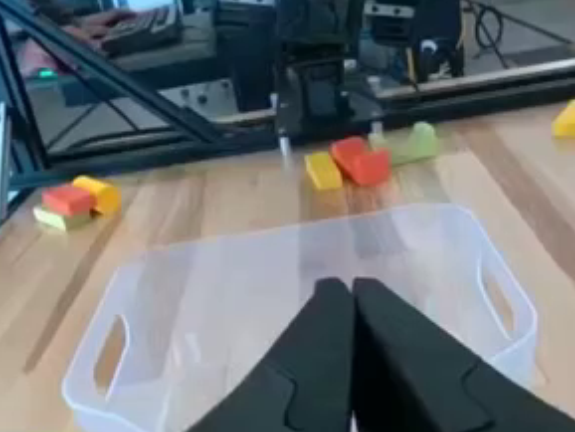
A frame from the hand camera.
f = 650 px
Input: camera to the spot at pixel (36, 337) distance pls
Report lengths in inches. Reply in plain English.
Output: The distance between the lens and the spot at pixel (36, 337) is 18.3 inches.
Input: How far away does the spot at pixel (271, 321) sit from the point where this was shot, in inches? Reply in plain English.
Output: The camera sees the spot at pixel (271, 321) at a depth of 15.5 inches.
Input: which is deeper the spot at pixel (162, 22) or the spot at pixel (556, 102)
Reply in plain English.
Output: Ranking the spot at pixel (162, 22) and the spot at pixel (556, 102) by depth, the farther comes out as the spot at pixel (162, 22).
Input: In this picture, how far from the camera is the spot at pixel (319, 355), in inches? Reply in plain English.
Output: From the look of it, the spot at pixel (319, 355) is 3.0 inches from the camera.
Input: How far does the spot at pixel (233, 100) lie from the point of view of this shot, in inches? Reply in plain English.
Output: The distance from the camera to the spot at pixel (233, 100) comes out to 46.8 inches.
